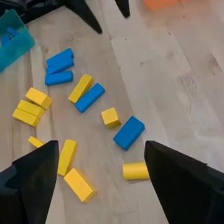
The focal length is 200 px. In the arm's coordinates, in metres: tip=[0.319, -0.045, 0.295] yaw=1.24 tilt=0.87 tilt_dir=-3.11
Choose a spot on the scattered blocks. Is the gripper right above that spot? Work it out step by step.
Scattered blocks: at (73, 94)
Spot straight below the gripper: (154, 188)
Offset right in the picture ~ -0.152 m
Offset up in the picture ~ 0.212 m
Picture right, in the arm's axes = (cos(yaw), sin(yaw)) = (cos(1.24), sin(1.24)) = (0.325, 0.946)
Picture up, in the arm's axes = (-sin(yaw), cos(yaw)) = (-0.946, 0.325)
Move = offset right * picture right + offset up * picture up = -0.152 * (0.325, 0.946) + 0.212 * (-0.946, 0.325) = (-0.250, -0.075) m
Target = tip + move = (0.319, -0.045) + (-0.250, -0.075) = (0.069, -0.120) m
Length of the move = sqrt((-0.250)**2 + (-0.075)**2) = 0.261 m
Lined up (within 0.02 m)? 0.261 >= 0.02, so no
